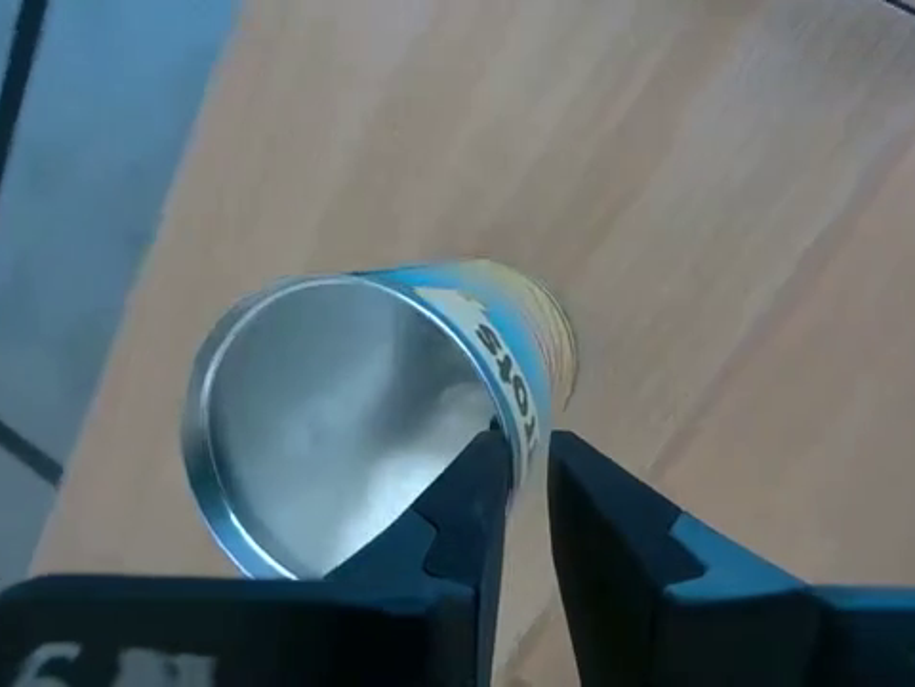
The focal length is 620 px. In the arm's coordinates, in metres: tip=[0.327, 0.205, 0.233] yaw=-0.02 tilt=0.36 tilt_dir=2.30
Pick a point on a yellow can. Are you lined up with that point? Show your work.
Yellow can: pixel (365, 430)
Where the gripper would land: (564, 393)
Error right in the image ≈ -0.035 m
Error up in the image ≈ 0.000 m
Image right, in the arm's axes = (cos(yaw), sin(yaw)) = (cos(-0.02), sin(-0.02)) = (1.000, -0.020)
Image up, in the arm's axes = (-sin(yaw), cos(yaw)) = (0.020, 1.000)
Move = error right · image right + error up · image up = -0.035 · (1.000, -0.020) + 0.000 · (0.020, 1.000) = (-0.035, 0.001) m
Goal = tip + move = (0.327, 0.205) + (-0.035, 0.001) = (0.292, 0.206) m
Distance to move = √((-0.035)² + 0.001²) = 0.035 m
Lined up (within 0.02 m)? 0.035 ≥ 0.02, so no
